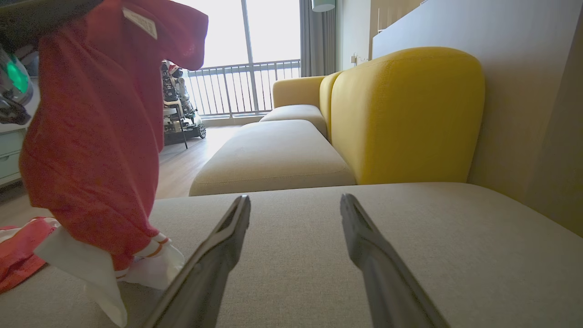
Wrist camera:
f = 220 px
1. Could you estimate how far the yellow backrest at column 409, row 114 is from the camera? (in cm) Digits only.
56.8
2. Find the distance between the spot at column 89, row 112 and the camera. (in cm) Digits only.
16.2
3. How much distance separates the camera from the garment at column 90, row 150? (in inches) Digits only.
6.6
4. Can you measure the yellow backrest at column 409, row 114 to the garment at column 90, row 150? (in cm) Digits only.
61.4
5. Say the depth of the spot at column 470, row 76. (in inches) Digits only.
20.1
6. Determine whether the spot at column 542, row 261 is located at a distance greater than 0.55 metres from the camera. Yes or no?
No.
